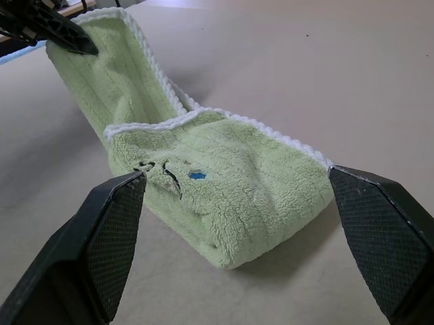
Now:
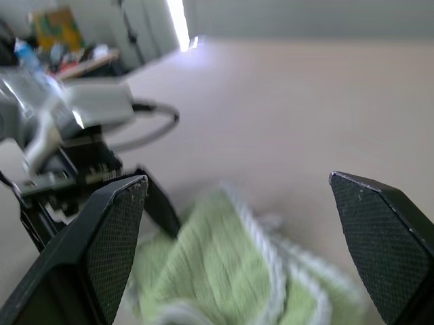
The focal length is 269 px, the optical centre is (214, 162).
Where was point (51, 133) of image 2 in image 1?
out of view
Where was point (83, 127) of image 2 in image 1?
out of view
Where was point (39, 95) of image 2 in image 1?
out of view
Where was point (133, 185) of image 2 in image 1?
on the gripper
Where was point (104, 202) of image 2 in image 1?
on the gripper
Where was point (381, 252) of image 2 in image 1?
on the gripper
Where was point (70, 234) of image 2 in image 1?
on the gripper
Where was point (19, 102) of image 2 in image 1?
out of view
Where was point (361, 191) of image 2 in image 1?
on the gripper
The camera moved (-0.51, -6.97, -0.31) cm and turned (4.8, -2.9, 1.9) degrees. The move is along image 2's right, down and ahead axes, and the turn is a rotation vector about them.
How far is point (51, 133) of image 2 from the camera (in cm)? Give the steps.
Match in image 1: out of view, so can't triangulate
Depth ≈ 18.0 cm
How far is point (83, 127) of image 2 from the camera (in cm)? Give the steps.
Match in image 1: out of view, so can't triangulate
Depth ≈ 17.6 cm
